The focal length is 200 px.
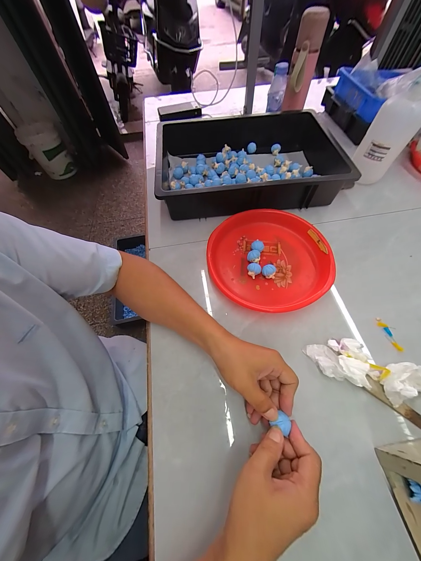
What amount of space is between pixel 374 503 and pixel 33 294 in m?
0.511

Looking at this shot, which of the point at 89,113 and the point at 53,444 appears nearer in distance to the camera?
the point at 53,444

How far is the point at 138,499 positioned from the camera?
0.389 m

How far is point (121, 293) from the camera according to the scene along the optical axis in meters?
0.360

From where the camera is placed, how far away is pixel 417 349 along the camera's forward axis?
0.348 meters

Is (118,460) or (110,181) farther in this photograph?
(110,181)

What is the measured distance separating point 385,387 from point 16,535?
0.493m

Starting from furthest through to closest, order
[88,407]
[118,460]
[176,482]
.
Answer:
[118,460]
[88,407]
[176,482]

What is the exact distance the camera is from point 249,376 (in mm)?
269

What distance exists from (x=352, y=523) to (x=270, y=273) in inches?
14.14

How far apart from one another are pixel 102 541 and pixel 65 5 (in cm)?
212.7

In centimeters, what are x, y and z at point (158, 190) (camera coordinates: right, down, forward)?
(-11.0, -19.2, 43.0)

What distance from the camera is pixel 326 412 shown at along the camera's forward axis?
30.8 cm

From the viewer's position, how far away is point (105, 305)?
3.904 ft

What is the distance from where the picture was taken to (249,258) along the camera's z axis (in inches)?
17.02

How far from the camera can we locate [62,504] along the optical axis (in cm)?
28.0

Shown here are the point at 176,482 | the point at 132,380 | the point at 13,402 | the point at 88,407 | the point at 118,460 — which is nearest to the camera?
the point at 13,402

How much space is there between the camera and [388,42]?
5.405ft

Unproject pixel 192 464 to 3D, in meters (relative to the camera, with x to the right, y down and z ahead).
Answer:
(-0.026, 0.262, 0.288)

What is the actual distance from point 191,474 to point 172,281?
0.286m

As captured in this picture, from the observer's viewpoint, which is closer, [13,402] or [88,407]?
[13,402]

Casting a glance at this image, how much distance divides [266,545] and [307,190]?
0.549m

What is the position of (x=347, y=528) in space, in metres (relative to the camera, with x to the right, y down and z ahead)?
(0.172, 0.311, 0.253)
